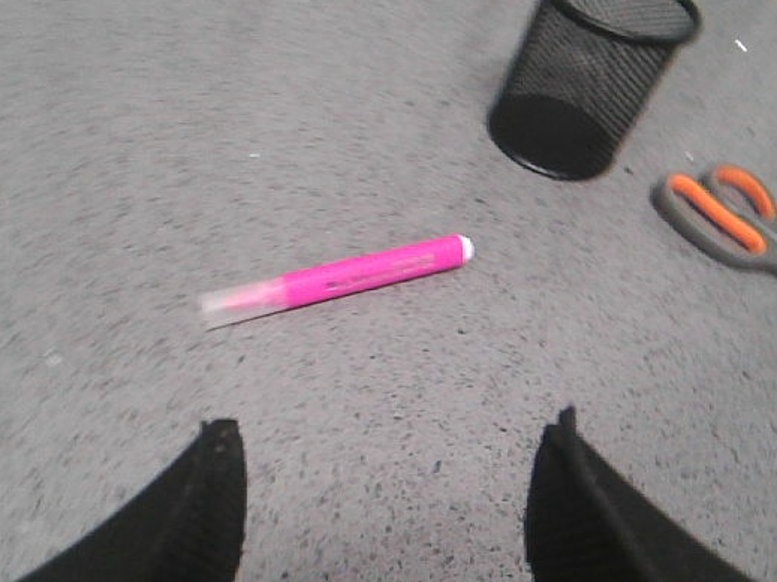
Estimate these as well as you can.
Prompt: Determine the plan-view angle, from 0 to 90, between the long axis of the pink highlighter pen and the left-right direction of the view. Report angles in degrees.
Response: Approximately 22°.

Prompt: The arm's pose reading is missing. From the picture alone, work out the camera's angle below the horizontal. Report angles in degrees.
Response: Approximately 49°.

